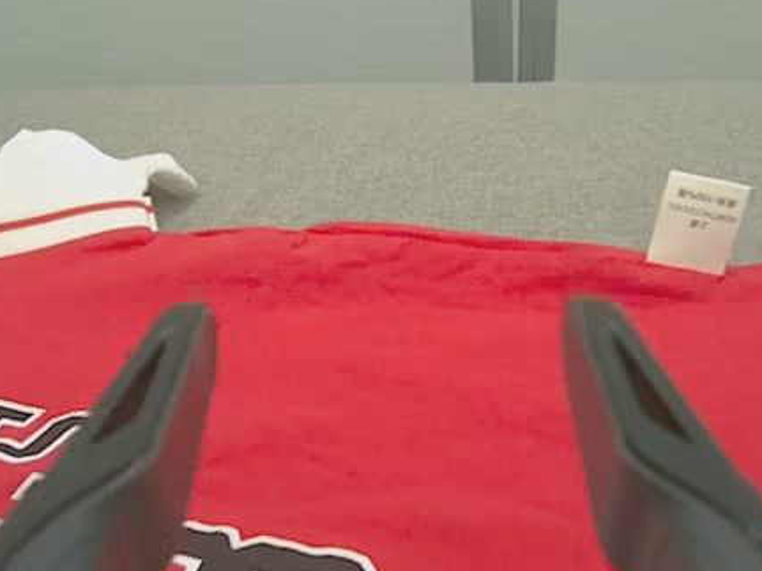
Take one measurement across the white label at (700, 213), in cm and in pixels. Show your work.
Physical size ≈ 3.0 cm
Opposite edges: (685, 267), (710, 179)
Size in the image = √((710 − 685)² + (267 − 179)²) = 91 px
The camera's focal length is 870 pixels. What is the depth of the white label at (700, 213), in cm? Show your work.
Depth = focal length × physical size ÷ size in the image = 870 × 3.0 ÷ 91 = 28.7 cm
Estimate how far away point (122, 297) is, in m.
0.31
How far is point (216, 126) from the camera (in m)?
0.46
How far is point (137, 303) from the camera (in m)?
0.31
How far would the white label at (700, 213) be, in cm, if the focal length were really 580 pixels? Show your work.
Depth = focal length × physical size ÷ size in the image = 580 × 3.0 ÷ 91 = 19.1 cm
